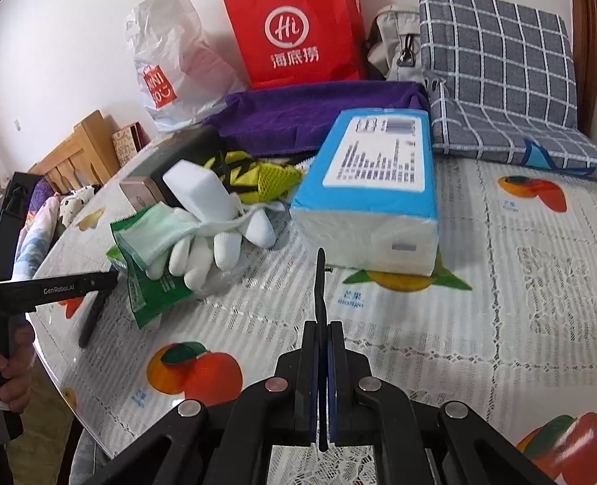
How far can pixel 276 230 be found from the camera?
9.71 inches

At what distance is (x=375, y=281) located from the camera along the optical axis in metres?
0.182

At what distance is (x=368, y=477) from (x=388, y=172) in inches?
7.06

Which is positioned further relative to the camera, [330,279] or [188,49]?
[188,49]

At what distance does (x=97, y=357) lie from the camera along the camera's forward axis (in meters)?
0.191

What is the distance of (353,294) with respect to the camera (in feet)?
0.589

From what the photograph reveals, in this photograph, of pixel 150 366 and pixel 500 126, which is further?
pixel 500 126

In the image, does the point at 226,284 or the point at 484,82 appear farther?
the point at 484,82

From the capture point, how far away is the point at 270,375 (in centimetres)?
15.5

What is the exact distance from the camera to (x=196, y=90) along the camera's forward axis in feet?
1.570

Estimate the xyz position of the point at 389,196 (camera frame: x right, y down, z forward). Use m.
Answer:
(0.052, -0.027, 0.153)

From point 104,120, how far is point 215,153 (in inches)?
35.47

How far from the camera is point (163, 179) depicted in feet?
0.848

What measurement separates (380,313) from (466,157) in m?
0.213

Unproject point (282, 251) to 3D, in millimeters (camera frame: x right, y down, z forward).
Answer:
(-13, 7, 225)

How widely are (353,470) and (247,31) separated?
2.060ft

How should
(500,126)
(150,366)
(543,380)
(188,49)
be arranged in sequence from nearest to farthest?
1. (543,380)
2. (150,366)
3. (500,126)
4. (188,49)

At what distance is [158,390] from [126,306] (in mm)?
102

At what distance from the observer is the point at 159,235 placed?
20.9 centimetres

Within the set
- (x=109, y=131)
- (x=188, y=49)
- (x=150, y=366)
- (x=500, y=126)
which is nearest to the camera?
(x=150, y=366)

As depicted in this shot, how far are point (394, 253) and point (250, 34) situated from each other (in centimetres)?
51.0

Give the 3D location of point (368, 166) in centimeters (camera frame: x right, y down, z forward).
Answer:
(4.6, -5.1, 17.7)

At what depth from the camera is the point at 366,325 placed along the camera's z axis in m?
0.162
